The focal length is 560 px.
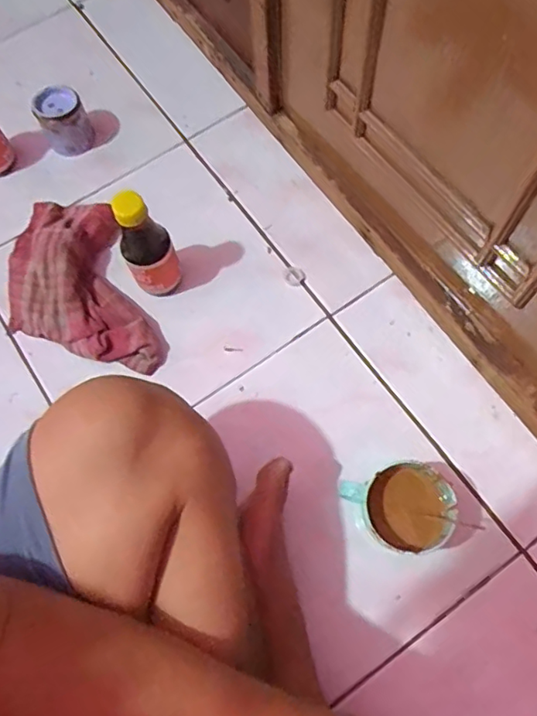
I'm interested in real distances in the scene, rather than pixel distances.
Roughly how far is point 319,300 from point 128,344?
0.711 ft

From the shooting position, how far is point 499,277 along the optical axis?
0.511 meters

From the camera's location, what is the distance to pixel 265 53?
62.9 cm

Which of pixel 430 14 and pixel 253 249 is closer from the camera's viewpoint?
pixel 430 14

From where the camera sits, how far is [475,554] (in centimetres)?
53.5

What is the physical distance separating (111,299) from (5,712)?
437mm

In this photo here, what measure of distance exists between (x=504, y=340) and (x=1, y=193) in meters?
0.770

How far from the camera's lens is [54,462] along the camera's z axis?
380mm

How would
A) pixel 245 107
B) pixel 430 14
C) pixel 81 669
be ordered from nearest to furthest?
pixel 81 669
pixel 430 14
pixel 245 107

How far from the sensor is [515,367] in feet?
1.848

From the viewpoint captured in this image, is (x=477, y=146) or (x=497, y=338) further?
(x=477, y=146)

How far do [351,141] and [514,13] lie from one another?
0.184m

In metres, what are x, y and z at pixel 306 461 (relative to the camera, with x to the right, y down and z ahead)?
(0.038, 0.103, 0.561)

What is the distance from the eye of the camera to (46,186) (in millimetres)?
864

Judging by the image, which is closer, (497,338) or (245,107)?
(497,338)

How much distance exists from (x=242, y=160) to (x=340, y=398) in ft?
1.124

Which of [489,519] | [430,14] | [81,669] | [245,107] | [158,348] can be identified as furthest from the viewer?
[245,107]

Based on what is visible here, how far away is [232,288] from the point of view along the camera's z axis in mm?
646

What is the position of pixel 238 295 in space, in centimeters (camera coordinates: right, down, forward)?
(-3.4, -7.1, 64.3)

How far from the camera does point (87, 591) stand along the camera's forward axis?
14.04 inches

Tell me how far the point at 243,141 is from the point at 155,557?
1.751 feet

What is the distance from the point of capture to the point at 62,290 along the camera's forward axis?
61.3 centimetres

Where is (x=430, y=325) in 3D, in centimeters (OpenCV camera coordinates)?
(17.7, -3.6, 61.3)
